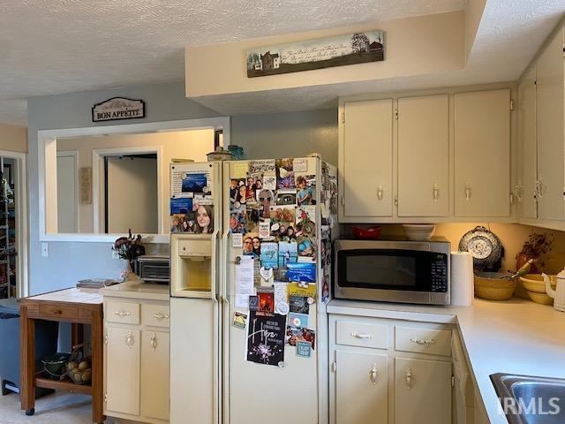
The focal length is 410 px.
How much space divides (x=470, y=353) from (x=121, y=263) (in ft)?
9.06

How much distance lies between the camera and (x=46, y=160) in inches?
143

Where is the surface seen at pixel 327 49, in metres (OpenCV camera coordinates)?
(0.25, -0.89, 2.23)

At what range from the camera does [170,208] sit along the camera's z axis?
7.71 ft

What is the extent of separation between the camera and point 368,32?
2.15m

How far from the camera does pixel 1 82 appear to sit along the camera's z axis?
3.21 meters

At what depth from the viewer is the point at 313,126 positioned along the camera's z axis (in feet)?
9.26

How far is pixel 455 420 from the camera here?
2.04 meters

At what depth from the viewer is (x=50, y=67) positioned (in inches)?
112

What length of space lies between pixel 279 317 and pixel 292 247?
1.26 feet

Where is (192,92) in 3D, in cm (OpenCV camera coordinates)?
(-55, -73, 248)

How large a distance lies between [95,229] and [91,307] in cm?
202

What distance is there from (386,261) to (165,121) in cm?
201

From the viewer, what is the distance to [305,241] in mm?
2107

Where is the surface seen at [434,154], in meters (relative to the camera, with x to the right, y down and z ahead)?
(0.89, -0.34, 2.36)

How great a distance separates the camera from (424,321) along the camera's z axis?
6.98 feet

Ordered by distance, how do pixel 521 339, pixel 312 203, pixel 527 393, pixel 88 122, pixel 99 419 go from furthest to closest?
pixel 88 122 > pixel 99 419 > pixel 312 203 > pixel 521 339 > pixel 527 393

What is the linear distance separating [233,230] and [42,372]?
1.99 meters

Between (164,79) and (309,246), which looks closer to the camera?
(309,246)

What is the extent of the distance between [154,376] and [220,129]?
1823 mm

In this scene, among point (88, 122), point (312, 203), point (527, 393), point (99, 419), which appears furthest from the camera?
point (88, 122)

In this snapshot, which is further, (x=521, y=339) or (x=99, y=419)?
(x=99, y=419)

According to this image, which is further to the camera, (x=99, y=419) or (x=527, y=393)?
(x=99, y=419)
